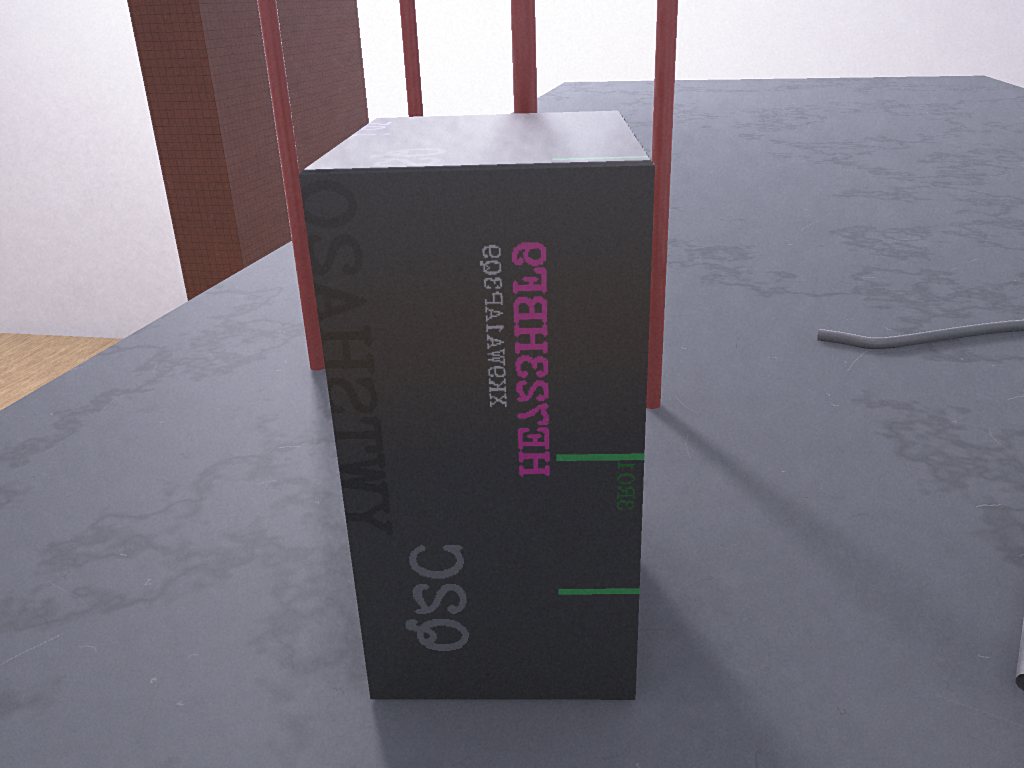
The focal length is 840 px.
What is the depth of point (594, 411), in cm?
17.0
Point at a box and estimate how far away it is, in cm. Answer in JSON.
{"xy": [489, 396], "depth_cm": 16.9}
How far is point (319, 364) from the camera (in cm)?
39.2
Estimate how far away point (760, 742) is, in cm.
19.0
